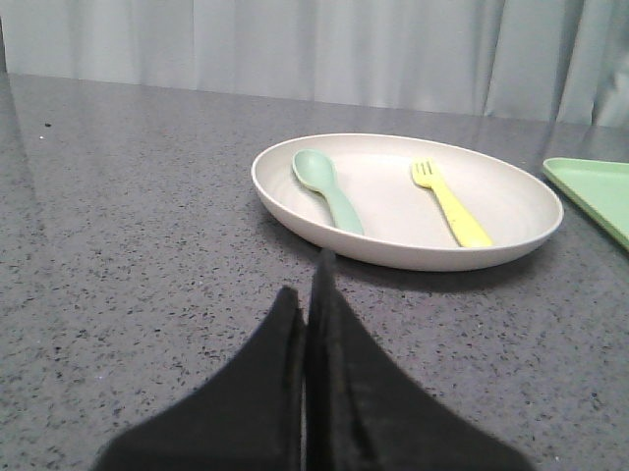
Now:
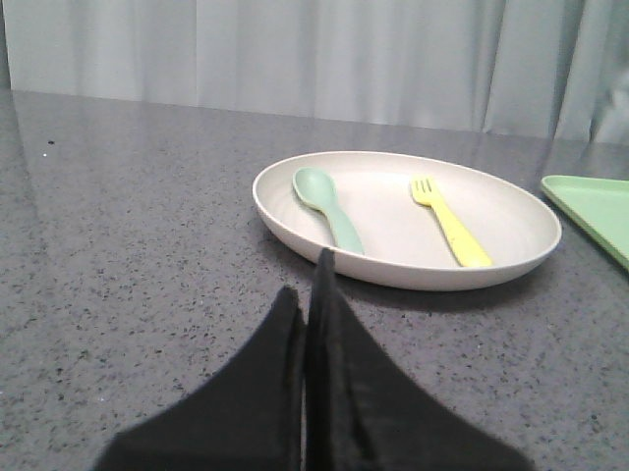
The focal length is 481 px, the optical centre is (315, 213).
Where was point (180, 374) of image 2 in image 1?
[179, 352]
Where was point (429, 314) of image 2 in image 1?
[430, 294]
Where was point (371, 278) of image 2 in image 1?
[371, 258]
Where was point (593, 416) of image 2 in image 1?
[593, 394]
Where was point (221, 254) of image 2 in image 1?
[220, 235]
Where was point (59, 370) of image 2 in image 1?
[57, 349]
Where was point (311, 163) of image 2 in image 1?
[310, 145]
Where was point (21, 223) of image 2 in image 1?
[18, 204]
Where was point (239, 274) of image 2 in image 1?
[238, 255]
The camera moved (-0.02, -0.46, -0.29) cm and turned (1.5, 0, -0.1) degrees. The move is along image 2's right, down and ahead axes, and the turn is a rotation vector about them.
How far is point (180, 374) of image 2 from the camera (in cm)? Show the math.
Match in image 1: (179, 352)
Lens distortion: small
Without the rotation = (179, 352) rotated by (-1.5, 0, 0.1) degrees = (178, 366)
Disparity in y = 366 − 374 = -8 px, too small to triangulate
Depth ≈ 22.0 cm
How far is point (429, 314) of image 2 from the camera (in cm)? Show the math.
Match in image 1: (430, 294)
Lens distortion: small
Without the rotation = (430, 294) rotated by (-1.5, 0, 0.1) degrees = (430, 307)
Disparity in y = 307 − 314 = -7 px, too small to triangulate
Depth ≈ 28.1 cm
